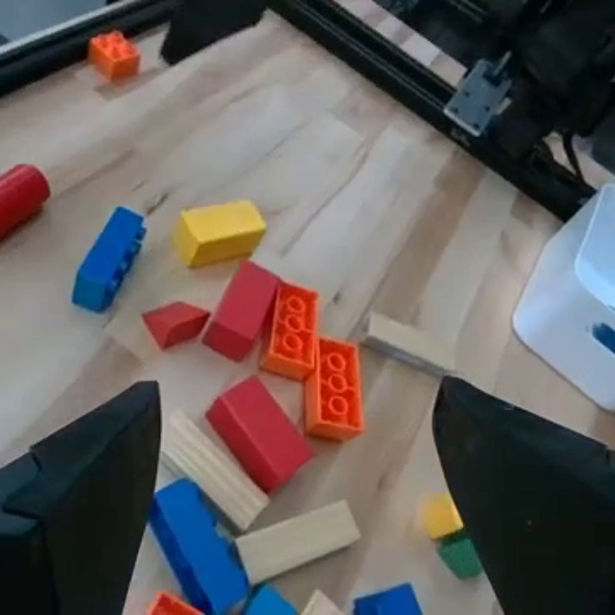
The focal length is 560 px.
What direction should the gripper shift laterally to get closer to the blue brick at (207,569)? Left
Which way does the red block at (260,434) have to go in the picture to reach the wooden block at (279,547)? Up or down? Down
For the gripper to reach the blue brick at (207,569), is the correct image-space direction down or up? Down
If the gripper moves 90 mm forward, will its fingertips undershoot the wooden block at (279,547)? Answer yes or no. Yes
